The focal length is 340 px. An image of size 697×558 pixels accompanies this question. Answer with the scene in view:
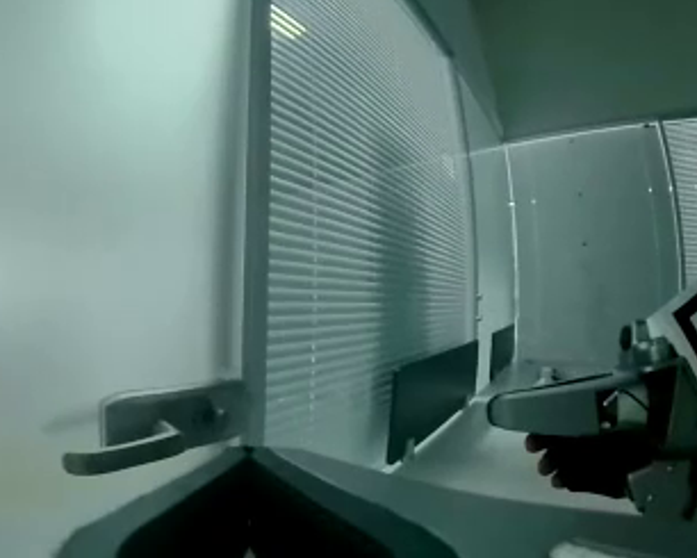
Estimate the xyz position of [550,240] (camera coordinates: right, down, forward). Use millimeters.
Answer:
(1374, -257, 2296)

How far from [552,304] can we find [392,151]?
194.7 cm

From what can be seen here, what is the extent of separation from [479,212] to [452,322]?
1.969ft

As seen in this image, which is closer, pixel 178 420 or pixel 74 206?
pixel 74 206

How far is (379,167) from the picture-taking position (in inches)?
31.71

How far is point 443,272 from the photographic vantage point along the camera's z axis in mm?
1141

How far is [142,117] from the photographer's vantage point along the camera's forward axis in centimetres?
33.0

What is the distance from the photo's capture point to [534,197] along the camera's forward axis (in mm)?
2354

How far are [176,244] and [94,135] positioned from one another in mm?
159

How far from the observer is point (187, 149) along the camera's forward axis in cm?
38.5

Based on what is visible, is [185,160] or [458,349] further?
[458,349]

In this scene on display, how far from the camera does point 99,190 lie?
0.951 feet

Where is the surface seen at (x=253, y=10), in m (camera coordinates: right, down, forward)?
(-0.128, -0.443, 0.463)

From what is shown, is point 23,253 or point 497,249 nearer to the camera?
point 23,253

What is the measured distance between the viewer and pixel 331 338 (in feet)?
2.056

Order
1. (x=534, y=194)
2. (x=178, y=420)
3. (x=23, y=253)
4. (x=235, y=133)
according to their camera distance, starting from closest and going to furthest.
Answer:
(x=23, y=253), (x=178, y=420), (x=235, y=133), (x=534, y=194)

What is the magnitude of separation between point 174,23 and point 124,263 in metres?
0.339

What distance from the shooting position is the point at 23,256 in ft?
0.738

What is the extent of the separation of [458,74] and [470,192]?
0.596m

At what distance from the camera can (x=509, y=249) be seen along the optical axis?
2248mm

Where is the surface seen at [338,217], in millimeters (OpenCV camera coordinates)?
(-17, -117, 655)

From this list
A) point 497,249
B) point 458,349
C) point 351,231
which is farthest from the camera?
point 497,249

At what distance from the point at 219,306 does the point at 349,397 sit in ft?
1.205
